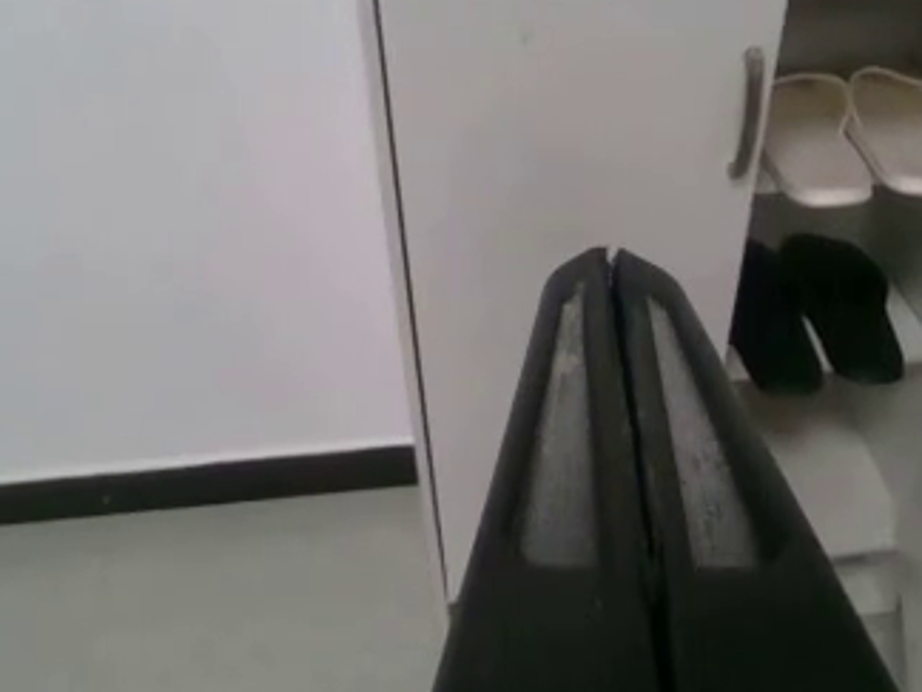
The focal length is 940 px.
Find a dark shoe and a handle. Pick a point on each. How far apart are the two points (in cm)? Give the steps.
Dark shoe: at (832, 271), depth ≈ 86.1 cm
Handle: at (755, 55), depth ≈ 51.5 cm
Difference across the image ≈ 18.4 cm
Depth difference = 86.1 - 51.5 = 34.6 cm
Distance = √(difference across the image² + depth difference²) = √(18.4² + 34.6²) = 39.2 cm
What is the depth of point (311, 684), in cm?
92.5
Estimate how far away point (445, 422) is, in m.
0.664
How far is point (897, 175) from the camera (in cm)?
64.6
